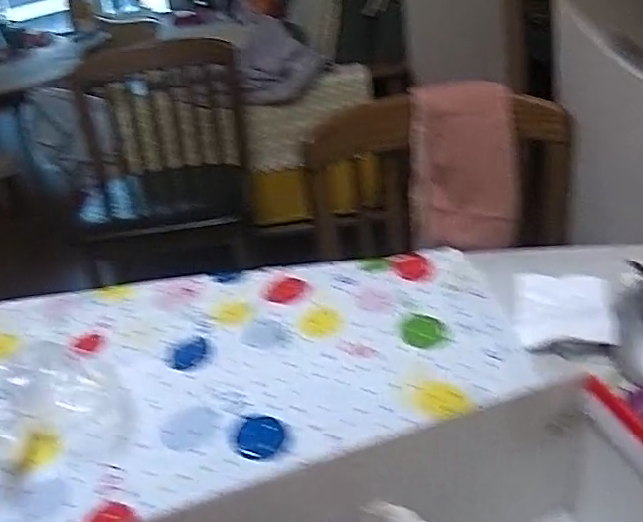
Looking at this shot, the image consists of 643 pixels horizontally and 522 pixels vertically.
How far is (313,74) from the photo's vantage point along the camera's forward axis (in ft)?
6.366

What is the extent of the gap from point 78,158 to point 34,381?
209.9cm

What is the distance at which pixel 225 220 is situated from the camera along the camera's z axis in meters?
1.640

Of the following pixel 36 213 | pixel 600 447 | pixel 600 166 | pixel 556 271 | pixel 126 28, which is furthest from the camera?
pixel 126 28

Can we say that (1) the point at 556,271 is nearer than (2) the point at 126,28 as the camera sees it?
Yes

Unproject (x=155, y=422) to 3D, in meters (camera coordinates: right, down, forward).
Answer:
(-0.126, 0.122, 0.545)

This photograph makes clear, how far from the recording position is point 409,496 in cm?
37.5

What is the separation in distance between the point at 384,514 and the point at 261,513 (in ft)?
0.212

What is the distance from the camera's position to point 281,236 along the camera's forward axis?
220.4 centimetres

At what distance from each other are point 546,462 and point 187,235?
4.344 feet

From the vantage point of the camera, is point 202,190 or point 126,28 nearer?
point 202,190

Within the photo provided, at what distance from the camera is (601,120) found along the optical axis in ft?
3.344

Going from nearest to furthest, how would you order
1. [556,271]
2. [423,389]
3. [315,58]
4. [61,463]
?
[61,463] → [423,389] → [556,271] → [315,58]

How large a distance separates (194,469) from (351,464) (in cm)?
18.3

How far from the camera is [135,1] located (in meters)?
4.602

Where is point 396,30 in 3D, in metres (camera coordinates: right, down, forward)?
(0.228, -0.664, 2.064)

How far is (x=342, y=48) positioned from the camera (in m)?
2.057

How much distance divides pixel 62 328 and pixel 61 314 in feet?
0.086

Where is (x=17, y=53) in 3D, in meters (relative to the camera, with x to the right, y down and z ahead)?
(-1.654, -1.214, 3.813)

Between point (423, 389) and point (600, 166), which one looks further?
point (600, 166)

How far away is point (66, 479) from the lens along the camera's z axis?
1.618 feet

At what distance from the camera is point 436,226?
1.160 metres

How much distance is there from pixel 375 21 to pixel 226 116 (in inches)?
20.72
